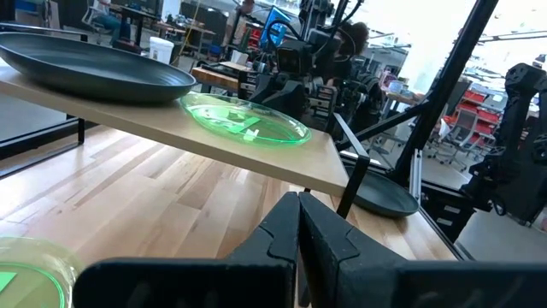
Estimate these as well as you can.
The translucent neon green round plate @ 236,118 is located 23.7 cm from the end effector's fingertips.
